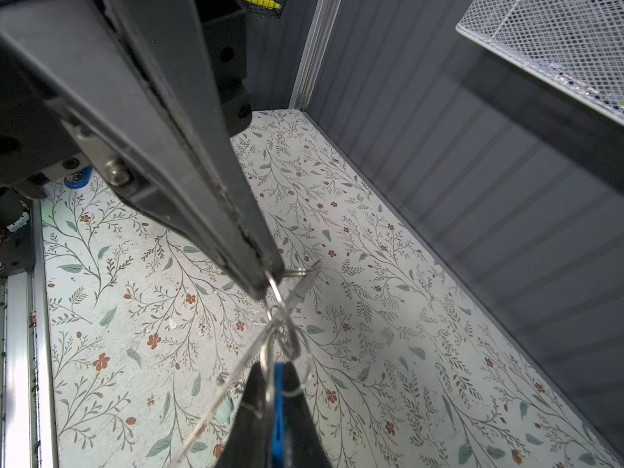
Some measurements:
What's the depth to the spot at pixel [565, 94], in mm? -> 467 millimetres
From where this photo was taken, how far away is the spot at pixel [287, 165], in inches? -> 26.9 inches
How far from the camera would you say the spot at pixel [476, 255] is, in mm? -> 628 millimetres
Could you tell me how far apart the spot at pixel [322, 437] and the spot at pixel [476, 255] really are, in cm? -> 48.1 centimetres
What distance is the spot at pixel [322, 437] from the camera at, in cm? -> 35.8 centimetres
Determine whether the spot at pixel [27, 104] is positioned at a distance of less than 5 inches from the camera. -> Yes
